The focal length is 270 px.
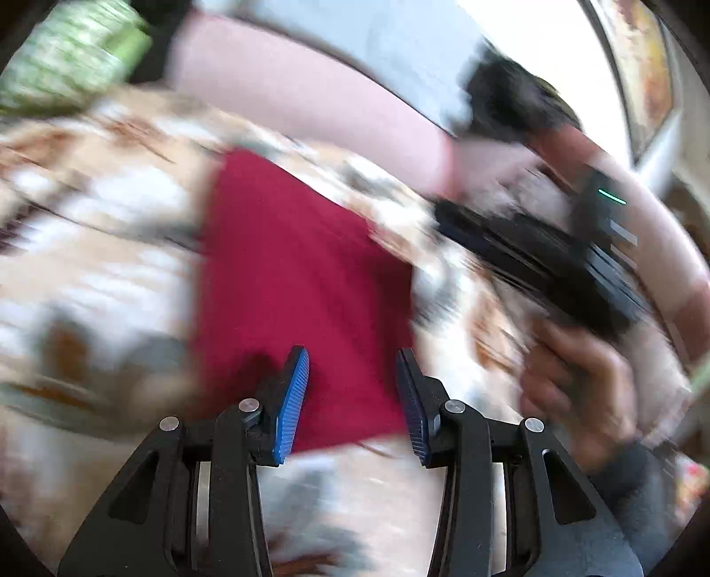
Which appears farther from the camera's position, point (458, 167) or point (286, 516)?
point (458, 167)

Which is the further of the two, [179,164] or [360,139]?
[360,139]

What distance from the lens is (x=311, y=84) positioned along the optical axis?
1.333 ft

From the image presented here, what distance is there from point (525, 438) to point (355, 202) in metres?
0.437

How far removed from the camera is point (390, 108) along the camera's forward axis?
500 millimetres

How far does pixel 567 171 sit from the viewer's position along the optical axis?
528 mm

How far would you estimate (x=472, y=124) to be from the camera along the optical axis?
2.330 feet

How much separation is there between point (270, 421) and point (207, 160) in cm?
34.2

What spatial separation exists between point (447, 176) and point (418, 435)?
2.392ft

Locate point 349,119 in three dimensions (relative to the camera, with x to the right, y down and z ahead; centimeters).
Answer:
(-0.7, -34.5, 46.6)

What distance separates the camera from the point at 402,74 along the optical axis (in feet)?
1.475

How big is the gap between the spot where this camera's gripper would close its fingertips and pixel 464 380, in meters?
0.274

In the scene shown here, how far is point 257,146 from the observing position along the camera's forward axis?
38.5cm

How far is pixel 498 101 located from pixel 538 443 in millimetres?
913

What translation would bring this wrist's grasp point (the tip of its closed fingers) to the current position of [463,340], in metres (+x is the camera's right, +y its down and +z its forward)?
(0.174, 0.039, 0.273)

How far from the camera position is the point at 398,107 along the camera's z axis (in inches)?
20.03

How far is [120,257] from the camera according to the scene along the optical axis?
16.5 centimetres

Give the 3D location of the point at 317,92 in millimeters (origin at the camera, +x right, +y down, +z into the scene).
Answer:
(-67, -381, 418)

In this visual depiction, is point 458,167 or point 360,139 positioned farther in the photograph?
point 458,167

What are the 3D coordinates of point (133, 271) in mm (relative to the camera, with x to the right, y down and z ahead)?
(-177, -18, 170)

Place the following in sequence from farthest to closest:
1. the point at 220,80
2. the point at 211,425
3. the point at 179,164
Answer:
the point at 220,80 > the point at 179,164 > the point at 211,425

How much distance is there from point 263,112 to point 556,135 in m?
0.758

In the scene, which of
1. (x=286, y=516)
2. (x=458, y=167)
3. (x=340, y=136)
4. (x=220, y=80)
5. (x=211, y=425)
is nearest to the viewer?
(x=211, y=425)

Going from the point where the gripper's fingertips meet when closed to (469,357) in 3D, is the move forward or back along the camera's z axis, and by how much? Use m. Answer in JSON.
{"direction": "forward", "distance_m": 0.252}

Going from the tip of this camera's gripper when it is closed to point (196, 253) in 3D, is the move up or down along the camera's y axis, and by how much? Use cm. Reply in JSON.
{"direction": "up", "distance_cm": 7.0}

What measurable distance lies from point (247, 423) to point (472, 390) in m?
0.342

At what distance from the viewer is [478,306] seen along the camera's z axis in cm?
50.5
